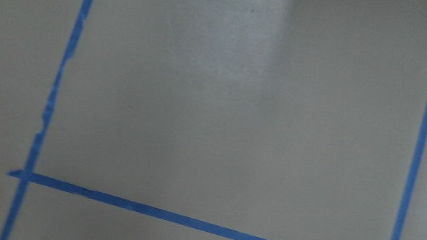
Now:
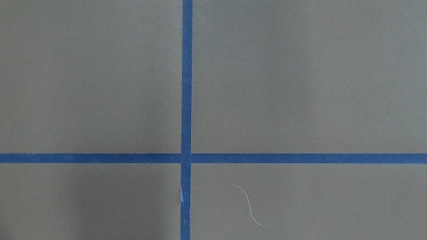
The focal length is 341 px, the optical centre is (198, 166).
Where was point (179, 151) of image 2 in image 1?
out of view
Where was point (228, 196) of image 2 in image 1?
out of view
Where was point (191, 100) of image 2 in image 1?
[402, 227]
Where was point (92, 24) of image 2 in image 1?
[335, 132]
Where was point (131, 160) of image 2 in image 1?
out of view
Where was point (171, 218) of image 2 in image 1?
out of view
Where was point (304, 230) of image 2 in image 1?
out of view
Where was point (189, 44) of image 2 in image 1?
[413, 177]
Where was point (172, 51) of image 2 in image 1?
[397, 179]
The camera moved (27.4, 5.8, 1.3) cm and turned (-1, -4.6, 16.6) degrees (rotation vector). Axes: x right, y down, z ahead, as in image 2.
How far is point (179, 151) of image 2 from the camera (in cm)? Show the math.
In image 1: out of view, so can't triangulate
Depth by eye ≈ 34.9 cm
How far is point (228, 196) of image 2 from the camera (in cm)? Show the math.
In image 1: out of view, so can't triangulate
Depth by eye ≈ 34.6 cm
